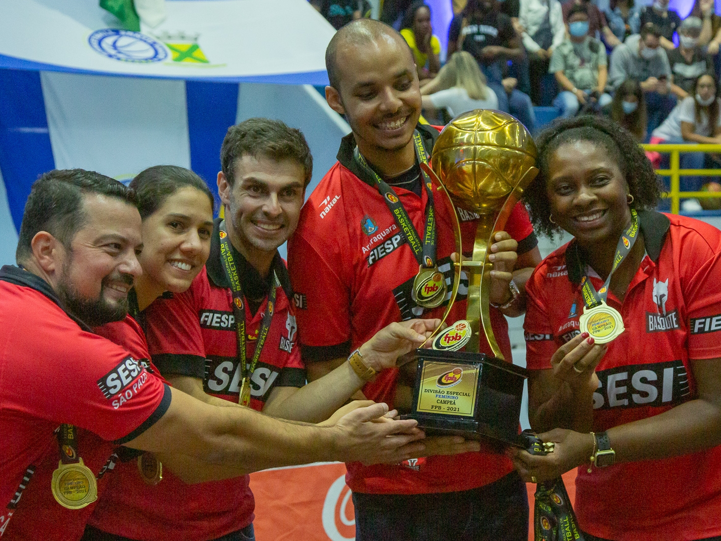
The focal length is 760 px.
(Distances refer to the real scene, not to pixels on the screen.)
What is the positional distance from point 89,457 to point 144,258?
65 cm

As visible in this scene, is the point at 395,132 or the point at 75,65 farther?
the point at 75,65

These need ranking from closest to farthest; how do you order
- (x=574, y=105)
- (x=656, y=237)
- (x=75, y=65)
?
(x=656, y=237)
(x=75, y=65)
(x=574, y=105)

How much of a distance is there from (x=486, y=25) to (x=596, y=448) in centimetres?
830

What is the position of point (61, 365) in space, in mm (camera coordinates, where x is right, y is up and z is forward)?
(-797, -254, 2012)

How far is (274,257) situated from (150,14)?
6102mm

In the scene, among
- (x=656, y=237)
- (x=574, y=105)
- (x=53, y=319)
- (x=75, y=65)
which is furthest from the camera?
(x=574, y=105)

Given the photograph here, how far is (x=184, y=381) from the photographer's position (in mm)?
2474

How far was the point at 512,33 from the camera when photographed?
993 centimetres

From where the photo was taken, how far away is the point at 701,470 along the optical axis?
2.52 meters

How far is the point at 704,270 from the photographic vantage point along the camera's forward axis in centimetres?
241

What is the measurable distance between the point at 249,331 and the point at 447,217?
807mm

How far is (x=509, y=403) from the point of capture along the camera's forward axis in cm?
242

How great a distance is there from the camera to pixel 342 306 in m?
2.67

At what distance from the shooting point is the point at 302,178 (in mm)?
2673

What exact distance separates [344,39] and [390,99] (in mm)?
273

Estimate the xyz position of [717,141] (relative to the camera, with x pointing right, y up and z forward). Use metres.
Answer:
(4.58, 1.66, 9.90)

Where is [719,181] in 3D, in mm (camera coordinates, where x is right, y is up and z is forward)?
(4764, 1175, 10234)

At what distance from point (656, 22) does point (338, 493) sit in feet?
32.3

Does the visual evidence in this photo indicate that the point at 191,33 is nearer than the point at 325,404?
No

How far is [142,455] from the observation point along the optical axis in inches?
97.1

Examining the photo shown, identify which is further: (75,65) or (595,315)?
(75,65)

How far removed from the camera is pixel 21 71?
7.85m
